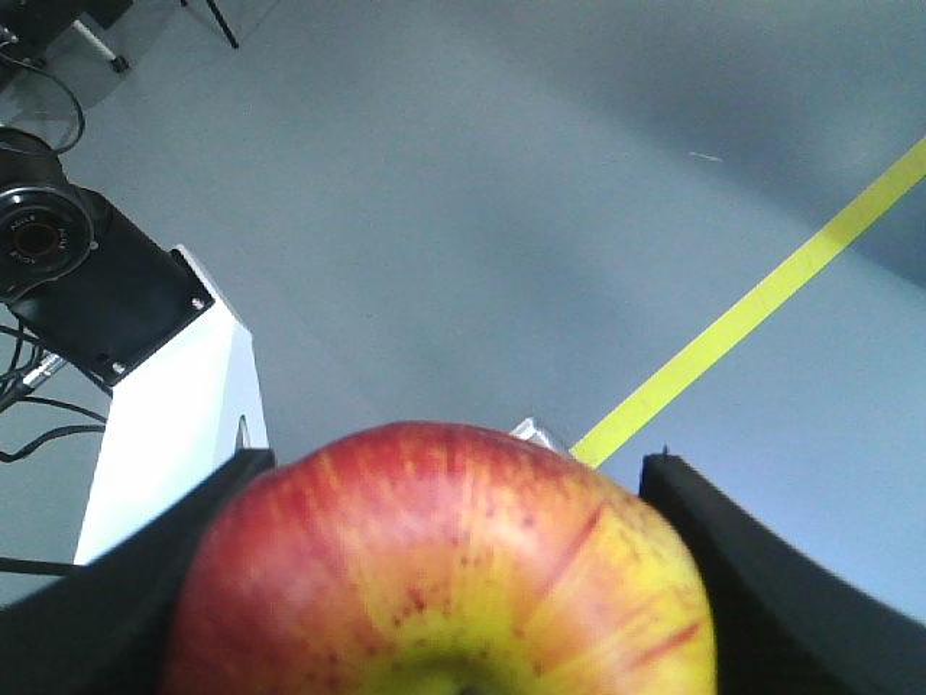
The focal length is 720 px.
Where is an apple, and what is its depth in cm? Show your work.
Position in the image: (423, 558)
Opposite edges: (194, 558), (690, 558)
Size in pixels = 690 - 194 = 496 px
Real size ≈ 6.1 cm
Depth = focal length * real size / size in pixels = 720 * 6.1 / 496 = 8.9 cm
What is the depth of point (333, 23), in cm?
220.6
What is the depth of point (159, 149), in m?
2.12
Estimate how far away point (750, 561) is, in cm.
8.5
